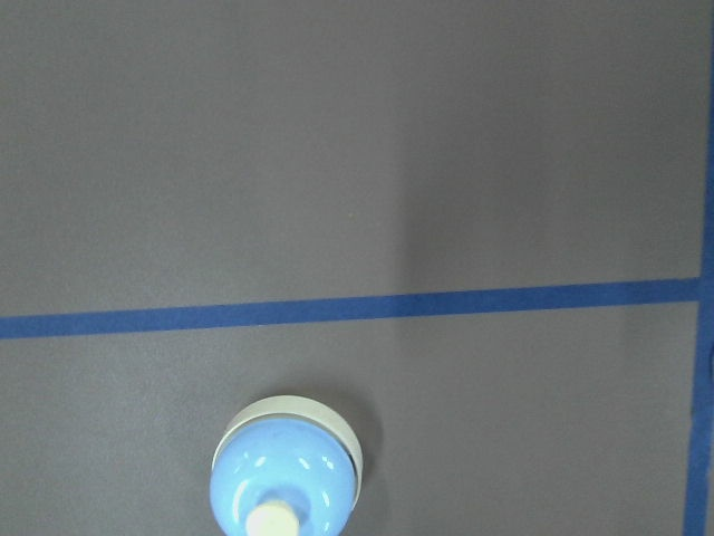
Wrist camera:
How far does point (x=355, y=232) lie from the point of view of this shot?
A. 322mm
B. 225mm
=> B
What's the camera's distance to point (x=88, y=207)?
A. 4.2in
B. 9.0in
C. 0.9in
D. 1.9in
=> B
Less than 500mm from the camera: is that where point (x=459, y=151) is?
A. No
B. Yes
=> B
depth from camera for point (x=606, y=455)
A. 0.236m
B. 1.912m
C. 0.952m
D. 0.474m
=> A
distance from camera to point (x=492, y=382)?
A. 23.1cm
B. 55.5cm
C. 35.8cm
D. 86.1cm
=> A
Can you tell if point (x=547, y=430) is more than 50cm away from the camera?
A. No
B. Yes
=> A
